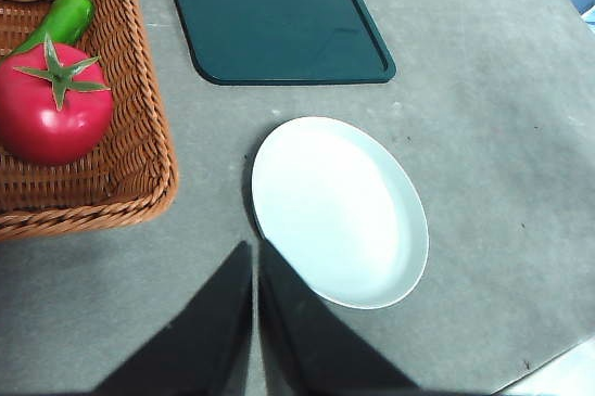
(1) If you compare how far the green pepper at [65, 18] and the brown wicker basket at [144, 148] are from the gripper's fingertips, which one is farther?
Solution: green pepper
(2) Based on the image, should the gripper go right or left to steer clear of the tomato at [50, 105]?
Solution: right
(3) To bring the green pepper at [65, 18] over to the tomato at [50, 105], does the robot need to move it down or up in the image?
Solution: down
